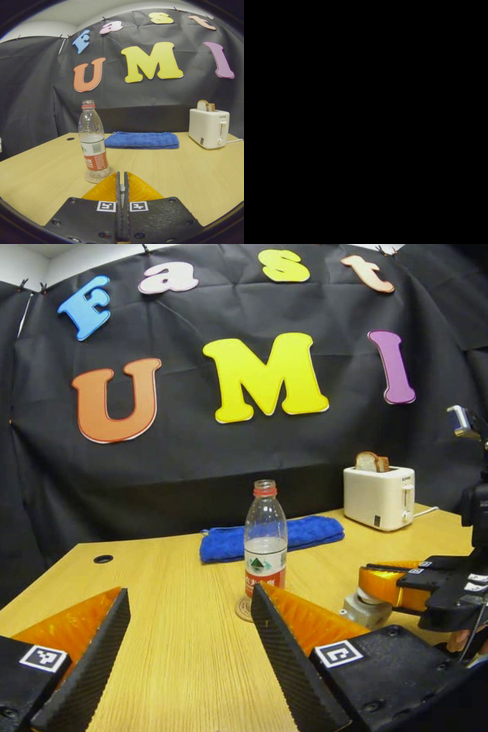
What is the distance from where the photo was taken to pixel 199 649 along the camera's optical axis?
26.9 centimetres

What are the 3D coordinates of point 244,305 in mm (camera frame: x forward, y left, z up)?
(670, -40, 669)

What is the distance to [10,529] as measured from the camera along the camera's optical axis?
1.854ft

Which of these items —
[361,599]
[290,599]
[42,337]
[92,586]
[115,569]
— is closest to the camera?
[290,599]

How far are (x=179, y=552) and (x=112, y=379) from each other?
605 millimetres

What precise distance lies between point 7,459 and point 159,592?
0.68 m

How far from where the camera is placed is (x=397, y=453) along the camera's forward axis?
0.78 m

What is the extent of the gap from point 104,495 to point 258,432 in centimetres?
49.5

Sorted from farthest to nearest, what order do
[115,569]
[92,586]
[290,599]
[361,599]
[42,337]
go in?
1. [42,337]
2. [115,569]
3. [92,586]
4. [361,599]
5. [290,599]

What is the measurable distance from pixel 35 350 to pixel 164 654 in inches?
42.25

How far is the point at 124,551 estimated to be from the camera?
2.049ft

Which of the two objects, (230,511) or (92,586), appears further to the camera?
(230,511)

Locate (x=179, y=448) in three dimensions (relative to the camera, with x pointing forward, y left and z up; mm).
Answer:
(702, 175, 122)

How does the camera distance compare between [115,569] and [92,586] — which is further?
[115,569]

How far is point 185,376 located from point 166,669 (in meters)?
0.77

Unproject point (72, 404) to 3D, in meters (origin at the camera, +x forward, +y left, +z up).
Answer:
(0.653, 0.520, 0.299)

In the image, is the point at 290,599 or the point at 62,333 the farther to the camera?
the point at 62,333

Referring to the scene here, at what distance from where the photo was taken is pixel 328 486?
2.562 feet

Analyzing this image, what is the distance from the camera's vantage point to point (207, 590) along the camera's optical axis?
42.6 cm

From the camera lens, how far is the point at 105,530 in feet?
2.37

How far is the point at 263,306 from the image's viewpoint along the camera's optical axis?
0.68 meters

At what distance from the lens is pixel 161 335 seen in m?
0.67

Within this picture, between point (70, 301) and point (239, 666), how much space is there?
4.293ft
